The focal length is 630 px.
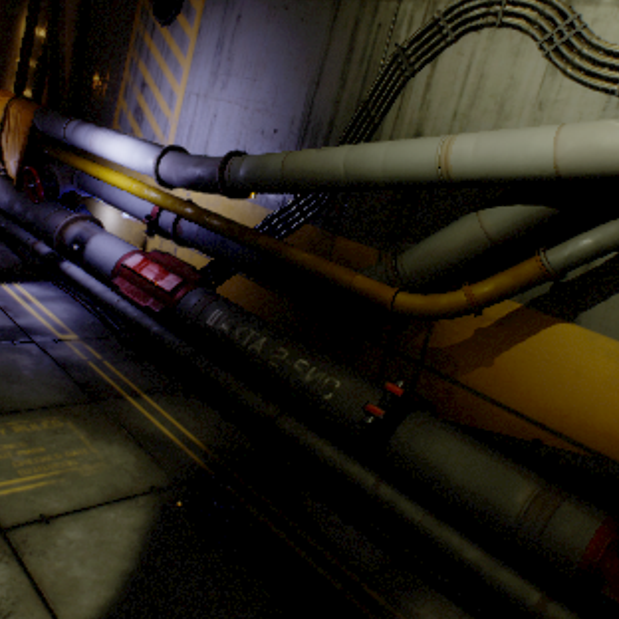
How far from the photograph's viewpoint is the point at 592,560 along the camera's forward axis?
16.5 ft

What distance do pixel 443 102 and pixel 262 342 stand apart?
3.40 meters

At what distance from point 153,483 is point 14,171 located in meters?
8.99

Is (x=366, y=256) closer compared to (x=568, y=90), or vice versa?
(x=568, y=90)

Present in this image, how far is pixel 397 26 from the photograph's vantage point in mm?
7402

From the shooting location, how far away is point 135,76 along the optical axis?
11107 mm

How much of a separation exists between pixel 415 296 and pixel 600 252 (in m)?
1.63

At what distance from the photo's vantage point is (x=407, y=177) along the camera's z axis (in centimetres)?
603

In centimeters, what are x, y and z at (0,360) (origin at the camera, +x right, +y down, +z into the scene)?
(-328, 50, 660)

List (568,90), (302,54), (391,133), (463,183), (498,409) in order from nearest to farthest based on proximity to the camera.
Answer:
(463,183)
(568,90)
(498,409)
(391,133)
(302,54)

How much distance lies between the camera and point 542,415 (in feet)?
21.3

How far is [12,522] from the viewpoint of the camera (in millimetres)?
4412

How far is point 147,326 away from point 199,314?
683 millimetres

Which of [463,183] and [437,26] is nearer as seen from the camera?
[463,183]

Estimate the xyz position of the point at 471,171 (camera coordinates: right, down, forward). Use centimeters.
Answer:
(140, -125, 559)

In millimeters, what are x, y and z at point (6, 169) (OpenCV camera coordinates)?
(-6418, -3004, 12726)

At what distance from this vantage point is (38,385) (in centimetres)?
631

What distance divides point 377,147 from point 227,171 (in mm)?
2209

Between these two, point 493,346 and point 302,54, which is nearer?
point 493,346

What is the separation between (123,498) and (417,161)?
12.6ft

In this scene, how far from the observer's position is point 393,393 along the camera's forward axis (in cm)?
605

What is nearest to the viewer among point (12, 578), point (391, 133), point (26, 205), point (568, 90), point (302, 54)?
point (12, 578)

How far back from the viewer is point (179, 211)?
8.51 m
